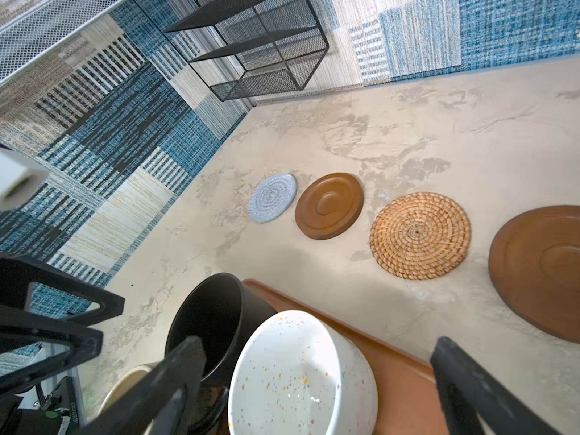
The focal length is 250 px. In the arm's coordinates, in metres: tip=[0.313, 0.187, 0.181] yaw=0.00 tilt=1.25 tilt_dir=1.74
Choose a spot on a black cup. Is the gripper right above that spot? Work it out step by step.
Black cup: at (221, 313)
Where the gripper would land: (404, 407)
Gap right in the image ≈ -0.159 m
Gap up in the image ≈ 0.079 m
Image right, in the arm's axes = (cos(yaw), sin(yaw)) = (cos(0.00), sin(0.00)) = (1.000, 0.000)
Image up, in the arm's axes = (-sin(yaw), cos(yaw)) = (0.000, 1.000)
Move = gap right × image right + gap up × image up = -0.159 × (1.000, 0.000) + 0.079 × (0.000, 1.000) = (-0.159, 0.079) m
Goal = tip + move = (0.313, 0.187) + (-0.159, 0.079) = (0.154, 0.266) m
Length of the move = √((-0.159)² + 0.079²) = 0.178 m
Lined up (within 0.02 m)? 0.178 ≥ 0.02, so no
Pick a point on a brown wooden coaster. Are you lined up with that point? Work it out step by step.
Brown wooden coaster: at (579, 266)
Where the gripper would land: (404, 407)
Gap right in the image ≈ 0.160 m
Gap up in the image ≈ 0.075 m
Image right, in the arm's axes = (cos(yaw), sin(yaw)) = (cos(0.00), sin(0.00)) = (1.000, 0.000)
Image up, in the arm's axes = (-sin(yaw), cos(yaw)) = (0.000, 1.000)
Move = gap right × image right + gap up × image up = 0.160 × (1.000, 0.000) + 0.075 × (0.000, 1.000) = (0.160, 0.075) m
Goal = tip + move = (0.313, 0.187) + (0.160, 0.075) = (0.473, 0.262) m
Length of the move = √(0.160² + 0.075²) = 0.177 m
Lined up (within 0.02 m)? 0.177 ≥ 0.02, so no
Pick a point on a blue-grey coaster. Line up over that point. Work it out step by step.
Blue-grey coaster: at (272, 197)
Where the gripper would land: (404, 407)
Gap right in the image ≈ -0.161 m
Gap up in the image ≈ 0.299 m
Image right, in the arm's axes = (cos(yaw), sin(yaw)) = (cos(0.00), sin(0.00)) = (1.000, 0.000)
Image up, in the arm's axes = (-sin(yaw), cos(yaw)) = (0.000, 1.000)
Move = gap right × image right + gap up × image up = -0.161 × (1.000, 0.000) + 0.299 × (0.000, 1.000) = (-0.161, 0.299) m
Goal = tip + move = (0.313, 0.187) + (-0.161, 0.299) = (0.152, 0.486) m
Length of the move = √((-0.161)² + 0.299²) = 0.340 m
Lined up before moving (within 0.02 m)? 0.340 ≥ 0.02, so no
